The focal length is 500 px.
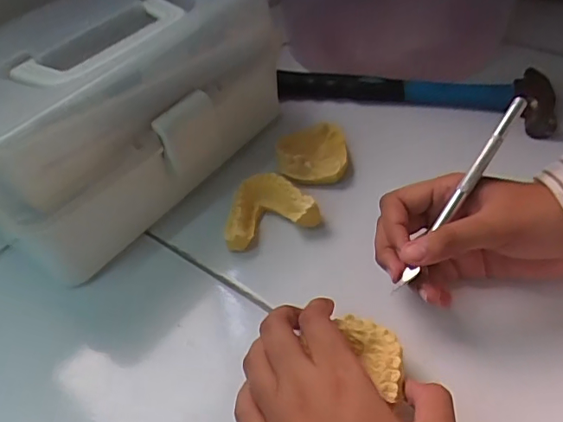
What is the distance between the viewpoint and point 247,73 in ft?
1.457

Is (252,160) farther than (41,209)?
Yes

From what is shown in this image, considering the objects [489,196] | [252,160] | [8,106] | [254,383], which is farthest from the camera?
[252,160]

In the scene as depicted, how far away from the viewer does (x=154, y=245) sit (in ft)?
1.234

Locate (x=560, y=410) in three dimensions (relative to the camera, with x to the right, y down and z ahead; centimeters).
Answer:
(15.3, 10.9, 27.8)

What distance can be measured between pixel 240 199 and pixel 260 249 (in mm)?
40

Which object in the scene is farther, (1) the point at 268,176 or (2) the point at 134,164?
(1) the point at 268,176

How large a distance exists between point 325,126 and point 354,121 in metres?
0.026

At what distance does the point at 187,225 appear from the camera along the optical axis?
1.265 feet

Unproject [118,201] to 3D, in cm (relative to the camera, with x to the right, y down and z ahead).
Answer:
(-11.3, -0.6, 34.4)

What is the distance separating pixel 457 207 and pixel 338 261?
0.105 metres

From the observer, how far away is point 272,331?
0.887ft

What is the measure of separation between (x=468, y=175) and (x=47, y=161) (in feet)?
0.824

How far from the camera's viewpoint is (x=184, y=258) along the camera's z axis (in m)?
0.368

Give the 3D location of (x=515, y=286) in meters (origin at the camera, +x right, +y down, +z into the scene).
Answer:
(0.150, 0.049, 0.327)

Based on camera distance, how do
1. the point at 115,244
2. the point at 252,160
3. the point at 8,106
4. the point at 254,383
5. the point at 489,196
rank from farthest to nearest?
the point at 252,160 > the point at 115,244 > the point at 8,106 > the point at 489,196 > the point at 254,383

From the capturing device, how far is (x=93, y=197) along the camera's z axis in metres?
0.328

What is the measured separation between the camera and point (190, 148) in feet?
1.137

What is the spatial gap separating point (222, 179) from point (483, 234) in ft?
0.751

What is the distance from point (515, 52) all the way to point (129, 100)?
36.9 centimetres

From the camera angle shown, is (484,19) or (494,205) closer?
(494,205)

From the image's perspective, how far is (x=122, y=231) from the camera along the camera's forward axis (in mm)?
365

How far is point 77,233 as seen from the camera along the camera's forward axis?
336 millimetres
